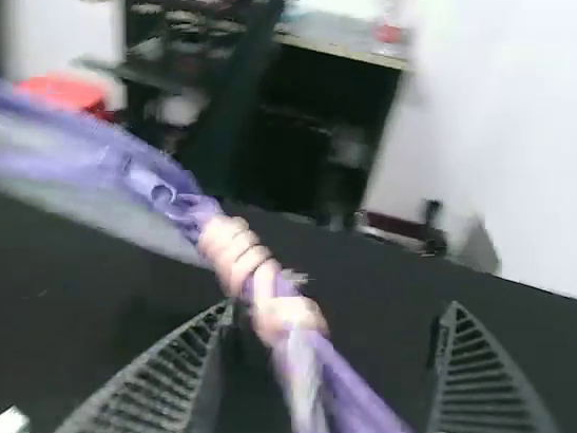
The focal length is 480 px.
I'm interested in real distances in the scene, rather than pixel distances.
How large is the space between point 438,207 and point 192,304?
1.56m

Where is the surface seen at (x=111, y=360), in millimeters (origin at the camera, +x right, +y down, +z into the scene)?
(-121, 99, 324)

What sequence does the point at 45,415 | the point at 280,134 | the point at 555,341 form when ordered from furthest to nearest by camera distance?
the point at 280,134, the point at 555,341, the point at 45,415

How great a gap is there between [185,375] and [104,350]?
26.4 centimetres

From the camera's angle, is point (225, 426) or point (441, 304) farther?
point (441, 304)

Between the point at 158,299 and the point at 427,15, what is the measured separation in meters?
1.48

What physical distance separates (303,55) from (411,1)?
0.39 m

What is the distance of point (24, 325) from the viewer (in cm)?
33.3

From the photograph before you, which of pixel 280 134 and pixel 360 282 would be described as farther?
pixel 280 134

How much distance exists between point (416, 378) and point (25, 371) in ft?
0.90

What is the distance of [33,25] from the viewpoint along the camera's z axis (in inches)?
75.11

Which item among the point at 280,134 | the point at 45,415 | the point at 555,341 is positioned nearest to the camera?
the point at 45,415

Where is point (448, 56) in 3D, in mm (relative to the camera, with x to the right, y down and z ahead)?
(520, -519, 1579)

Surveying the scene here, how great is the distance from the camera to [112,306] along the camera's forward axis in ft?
1.18

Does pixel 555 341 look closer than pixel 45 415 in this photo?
No

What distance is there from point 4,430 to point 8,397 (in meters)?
0.02

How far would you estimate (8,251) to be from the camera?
38.5 cm

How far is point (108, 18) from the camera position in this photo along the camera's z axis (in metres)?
1.84

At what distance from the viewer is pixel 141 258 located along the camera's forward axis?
0.41m

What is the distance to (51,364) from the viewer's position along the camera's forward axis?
0.31 metres

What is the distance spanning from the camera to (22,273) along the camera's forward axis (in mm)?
370

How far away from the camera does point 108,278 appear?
0.38 metres

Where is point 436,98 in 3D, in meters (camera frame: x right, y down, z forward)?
(0.502, -0.400, 1.651)
